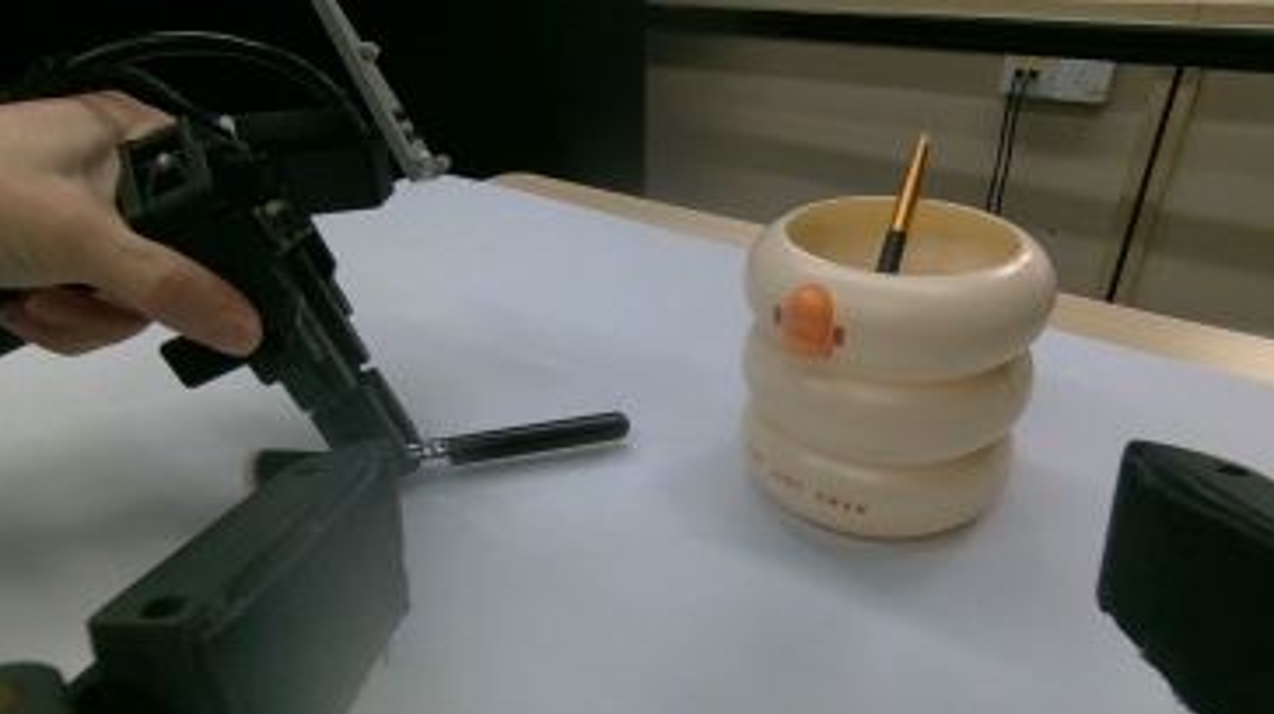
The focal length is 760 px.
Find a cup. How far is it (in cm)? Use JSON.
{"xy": [887, 355], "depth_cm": 22.4}
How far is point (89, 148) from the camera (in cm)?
22.9
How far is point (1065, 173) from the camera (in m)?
1.332
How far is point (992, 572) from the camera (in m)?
0.258
